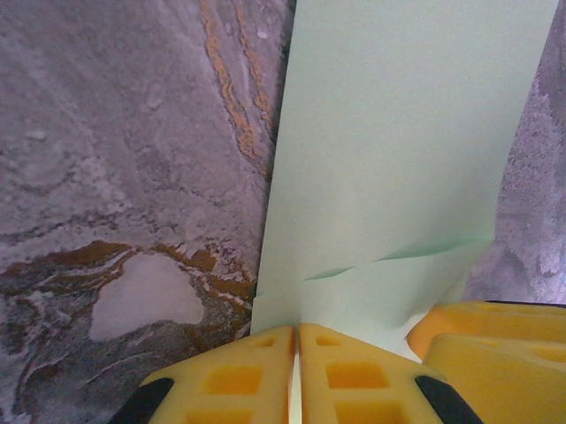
lens-to-spot at pixel <394, 302> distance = 11.3 cm
Euclidean distance the spot at pixel <199, 361> to the spot at pixel <271, 224> = 3.2 cm
range the spot at pixel <509, 73> to the spot at pixel <394, 302> = 8.1 cm
extra depth of the spot at pixel <509, 73> over the spot at pixel <271, 224> = 3.0 cm
the spot at pixel <199, 361> distance from lens = 6.9 cm
straight-line distance the spot at pixel <206, 291> to the spot at pixel <519, 260> = 15.6 cm
